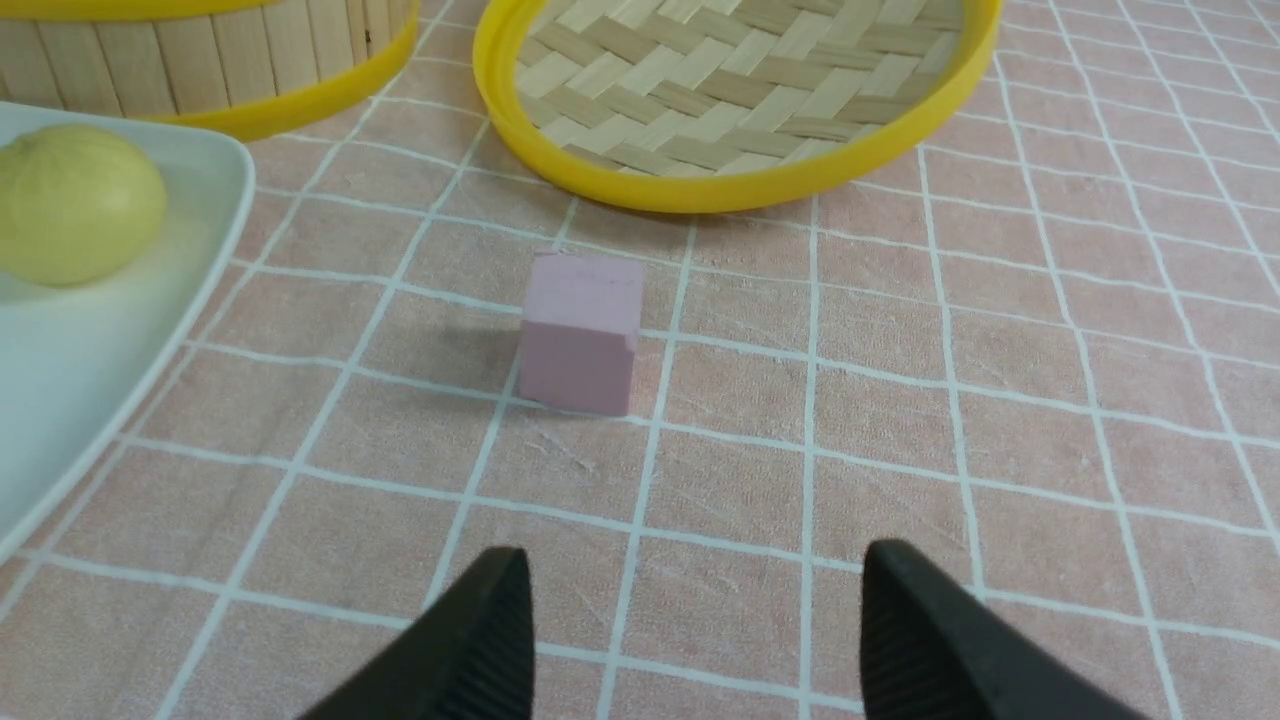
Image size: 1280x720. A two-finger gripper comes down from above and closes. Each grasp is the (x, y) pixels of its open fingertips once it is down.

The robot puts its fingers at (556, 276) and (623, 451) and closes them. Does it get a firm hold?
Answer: Yes

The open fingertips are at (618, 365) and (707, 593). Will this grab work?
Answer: No

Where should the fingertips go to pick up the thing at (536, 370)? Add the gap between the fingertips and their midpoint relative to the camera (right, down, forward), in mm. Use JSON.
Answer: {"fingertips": [[494, 343], [670, 363]], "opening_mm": 56, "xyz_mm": [-24, -7, 288]}

